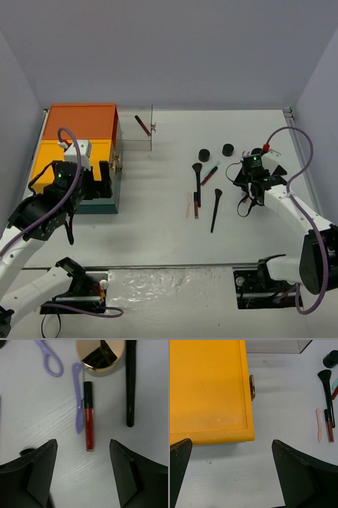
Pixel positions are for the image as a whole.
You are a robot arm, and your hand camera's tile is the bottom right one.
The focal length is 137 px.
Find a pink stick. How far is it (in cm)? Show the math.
Position in the image: (319, 425)
Edge pixels: (318, 408), (319, 442)
Apparent size = sqrt((319 - 318)**2 + (442 - 408)**2) = 34 px
Physical size ~ 10.6 cm
Distance = focal length * physical size / apparent size = 137 * 10.6 / 34 = 42.7 cm
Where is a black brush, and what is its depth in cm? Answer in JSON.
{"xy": [327, 392], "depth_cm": 43.0}
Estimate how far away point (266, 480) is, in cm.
38.4
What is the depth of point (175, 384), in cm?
16.9
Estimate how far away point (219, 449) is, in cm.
38.7
